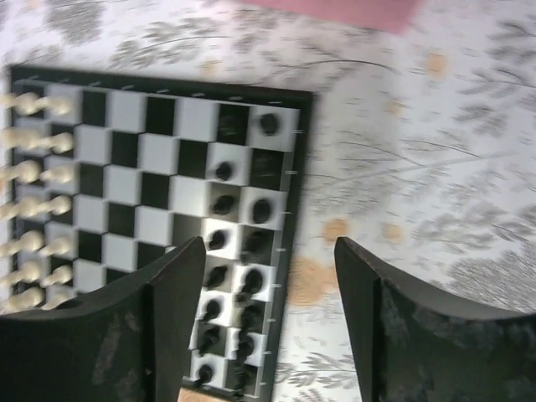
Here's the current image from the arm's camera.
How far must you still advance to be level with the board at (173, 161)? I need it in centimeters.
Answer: Estimated 12.5 centimeters.
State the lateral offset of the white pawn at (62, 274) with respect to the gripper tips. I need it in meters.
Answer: 0.198 meters left, more or less.
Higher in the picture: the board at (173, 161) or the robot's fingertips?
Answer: In the picture, the board at (173, 161) appears higher than the robot's fingertips.
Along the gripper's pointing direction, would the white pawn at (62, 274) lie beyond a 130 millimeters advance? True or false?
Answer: false
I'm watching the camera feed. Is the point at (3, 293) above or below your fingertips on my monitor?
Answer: The point at (3, 293) appears below the fingertips in the image.
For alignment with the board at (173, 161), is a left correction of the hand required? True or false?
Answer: true
